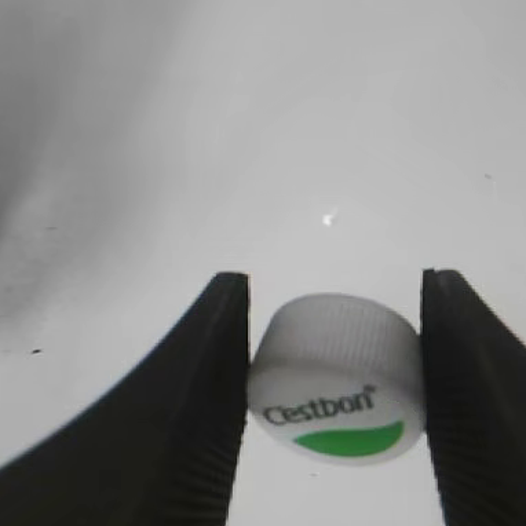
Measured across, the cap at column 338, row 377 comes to 2.7 centimeters.
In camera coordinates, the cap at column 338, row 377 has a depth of 10.2 centimeters.
